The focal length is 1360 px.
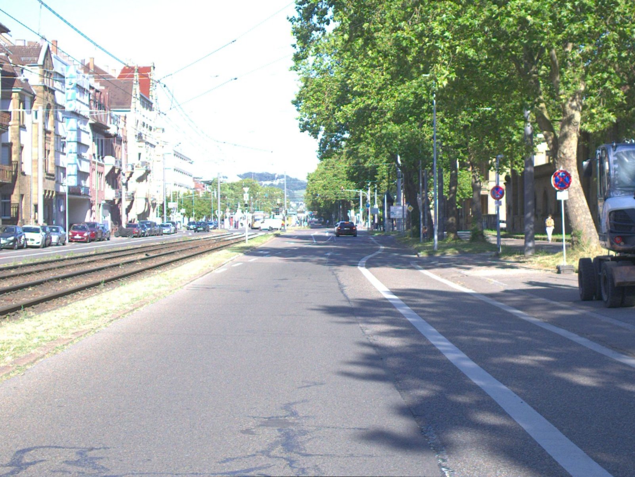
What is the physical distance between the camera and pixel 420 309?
77.7 ft

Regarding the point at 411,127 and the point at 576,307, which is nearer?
the point at 576,307

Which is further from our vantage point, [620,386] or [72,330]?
[72,330]

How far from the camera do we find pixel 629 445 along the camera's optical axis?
9.56m

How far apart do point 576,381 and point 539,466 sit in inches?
196

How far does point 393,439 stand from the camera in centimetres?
953

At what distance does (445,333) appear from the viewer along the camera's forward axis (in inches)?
741

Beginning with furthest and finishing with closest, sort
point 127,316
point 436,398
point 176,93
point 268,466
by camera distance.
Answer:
1. point 176,93
2. point 127,316
3. point 436,398
4. point 268,466

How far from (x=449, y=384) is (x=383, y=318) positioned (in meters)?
8.59

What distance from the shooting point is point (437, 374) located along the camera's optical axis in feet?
44.9

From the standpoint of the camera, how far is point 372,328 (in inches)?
767

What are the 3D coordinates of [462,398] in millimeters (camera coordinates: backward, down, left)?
(-11731, 1371, -1251)

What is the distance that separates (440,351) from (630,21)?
20.3 meters

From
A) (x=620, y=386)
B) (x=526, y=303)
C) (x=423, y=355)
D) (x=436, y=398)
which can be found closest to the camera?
(x=436, y=398)

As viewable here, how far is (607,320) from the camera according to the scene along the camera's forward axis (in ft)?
69.9

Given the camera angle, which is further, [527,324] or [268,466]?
[527,324]

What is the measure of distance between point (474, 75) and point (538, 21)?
3.13 m

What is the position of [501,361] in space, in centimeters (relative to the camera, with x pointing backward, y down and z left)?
(-1528, 137, -207)

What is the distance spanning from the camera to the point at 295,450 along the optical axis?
9175 millimetres

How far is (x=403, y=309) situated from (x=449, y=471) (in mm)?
15331

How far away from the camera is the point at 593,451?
9253mm

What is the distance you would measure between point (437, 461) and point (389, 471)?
0.55m

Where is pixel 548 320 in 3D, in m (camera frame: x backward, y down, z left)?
(-22.12, 1.33, -3.76)
